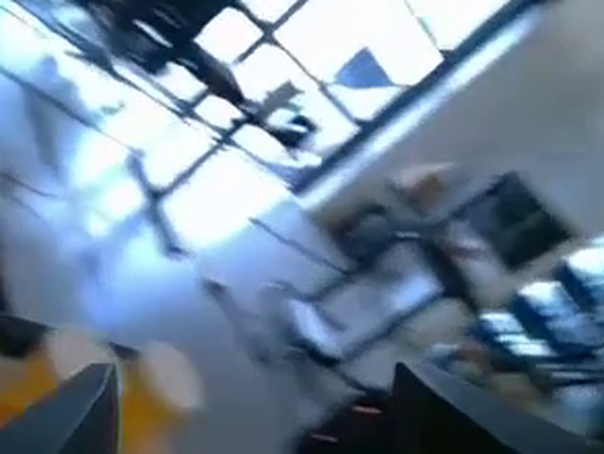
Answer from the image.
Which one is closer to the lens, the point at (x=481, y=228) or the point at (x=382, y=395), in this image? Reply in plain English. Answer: Of the point at (x=481, y=228) and the point at (x=382, y=395), nearest the camera position is the point at (x=382, y=395).
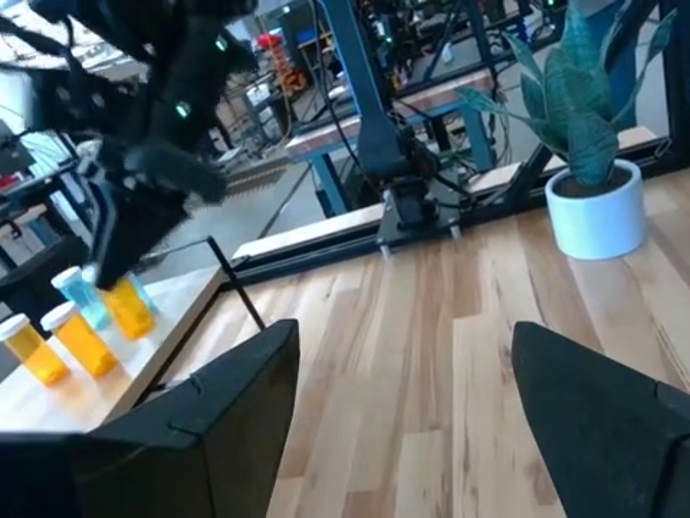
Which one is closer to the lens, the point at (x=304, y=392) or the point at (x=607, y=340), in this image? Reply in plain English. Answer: Of the point at (x=304, y=392) and the point at (x=607, y=340), nearest the camera position is the point at (x=607, y=340).
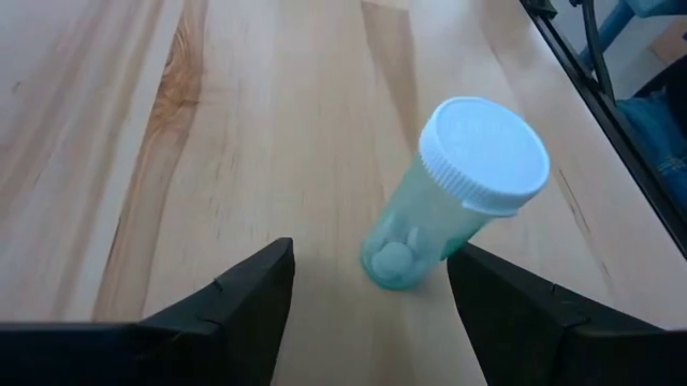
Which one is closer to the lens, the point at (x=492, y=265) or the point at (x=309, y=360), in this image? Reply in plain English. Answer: Of the point at (x=492, y=265) and the point at (x=309, y=360), nearest the camera position is the point at (x=492, y=265).
